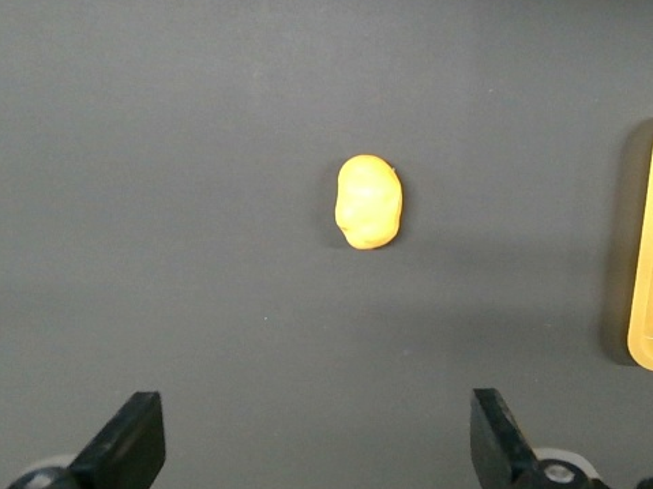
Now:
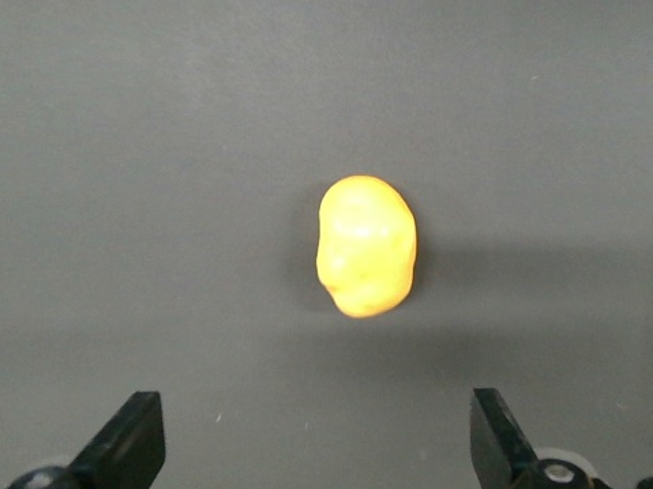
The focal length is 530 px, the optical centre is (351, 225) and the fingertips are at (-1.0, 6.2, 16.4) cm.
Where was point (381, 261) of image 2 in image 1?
[377, 211]
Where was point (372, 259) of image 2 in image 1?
[372, 210]
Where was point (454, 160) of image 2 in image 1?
[433, 147]
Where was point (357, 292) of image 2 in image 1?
[361, 231]
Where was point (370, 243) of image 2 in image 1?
[370, 199]
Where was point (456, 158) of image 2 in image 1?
[434, 146]
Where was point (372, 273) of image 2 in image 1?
[371, 219]
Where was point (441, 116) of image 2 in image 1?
[424, 116]
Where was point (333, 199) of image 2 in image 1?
[347, 169]
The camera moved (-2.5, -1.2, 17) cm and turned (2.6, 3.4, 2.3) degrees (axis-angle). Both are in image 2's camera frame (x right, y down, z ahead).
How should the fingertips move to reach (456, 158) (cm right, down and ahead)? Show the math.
Match in image 1: (434, 146)
Lens distortion: small
With the camera's turn undone = (434, 146) rotated by (-2.6, -3.4, -2.3) degrees = (399, 168)
Shift in x = 399 - 456 = -57 px
Pixels from centre = 399 - 351 = 48 px
Depth = (focal length · move right - pixels from centre · move ahead) / shift = (530 · (-2.5) - 48 · 17) / (-57) = (-1325 - 816) / (-57) = -2141 / (-57) = 37.6 cm
Right of the camera = (x - centre x) · depth / focal length = (456 - 351) · 37.6 / 530 = 7.4 cm
Down from the camera = (y - centre y) · depth / focal length = (158 - 225) · 37.6 / 530 = -4.8 cm
From the fingertips = (right, down, depth) - fingertips = (7.4, -4.8, 37.6) - (-1.0, 6.2, 16.4) = (8.4, -11.0, 21.2) cm
Between the fingers? no
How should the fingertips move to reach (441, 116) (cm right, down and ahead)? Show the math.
Match in image 1: (424, 116)
Lens distortion: small
With the camera's turn undone = (424, 116) rotated by (-2.6, -3.4, -2.3) degrees = (388, 139)
Shift in x = 388 - 441 = -53 px
Pixels from centre = 388 - 351 = 37 px
Depth = (focal length · move right - pixels from centre · move ahead) / shift = (530 · (-2.5) - 37 · 17) / (-53) = (-1325 - 629) / (-53) = -1954 / (-53) = 36.9 cm
Right of the camera = (x - centre x) · depth / focal length = (441 - 351) · 36.9 / 530 = 6.3 cm
Down from the camera = (y - centre y) · depth / focal length = (116 - 225) · 36.9 / 530 = -7.6 cm
From the fingertips = (right, down, depth) - fingertips = (6.3, -7.6, 36.9) - (-1.0, 6.2, 16.4) = (7.3, -13.8, 20.5) cm
Between the fingers? no
